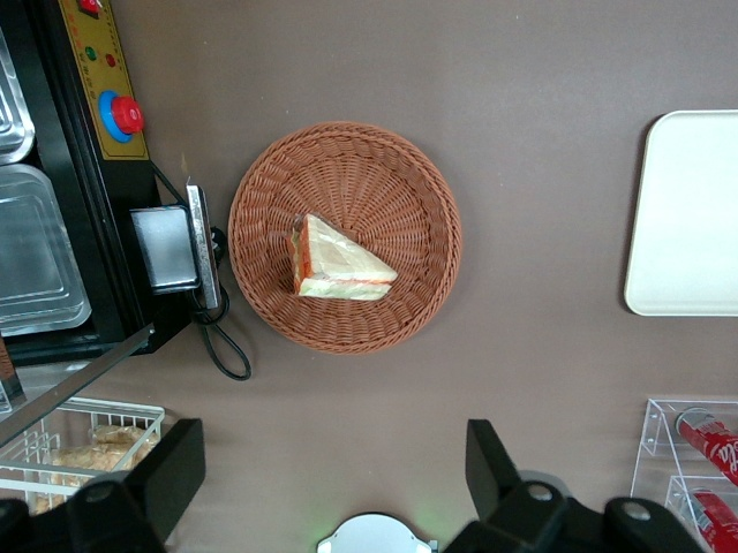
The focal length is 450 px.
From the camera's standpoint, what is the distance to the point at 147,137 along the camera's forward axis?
583mm

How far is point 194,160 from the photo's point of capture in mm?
589

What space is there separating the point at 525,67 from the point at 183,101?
1.409 feet

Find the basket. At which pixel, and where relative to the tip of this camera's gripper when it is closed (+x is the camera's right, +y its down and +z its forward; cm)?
(415, 173), offset (6.5, -18.5, 38.0)

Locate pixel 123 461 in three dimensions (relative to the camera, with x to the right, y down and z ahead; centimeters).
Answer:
(-32.8, 23.7, 58.8)

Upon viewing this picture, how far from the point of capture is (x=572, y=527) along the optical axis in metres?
0.10

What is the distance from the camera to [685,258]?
591mm

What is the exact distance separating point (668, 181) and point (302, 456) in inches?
25.50

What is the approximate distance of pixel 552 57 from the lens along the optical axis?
0.54 metres

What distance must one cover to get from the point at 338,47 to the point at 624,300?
1.647 ft

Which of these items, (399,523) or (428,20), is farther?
(399,523)

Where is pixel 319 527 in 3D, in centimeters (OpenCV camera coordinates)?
(-8.6, 40.6, 73.8)

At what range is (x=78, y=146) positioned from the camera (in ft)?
1.52

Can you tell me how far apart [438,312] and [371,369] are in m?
0.13

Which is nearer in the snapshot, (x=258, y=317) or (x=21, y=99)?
(x=21, y=99)

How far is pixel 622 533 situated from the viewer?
0.294 feet

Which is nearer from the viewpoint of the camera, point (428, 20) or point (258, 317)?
point (428, 20)

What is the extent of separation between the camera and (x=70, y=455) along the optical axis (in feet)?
2.11
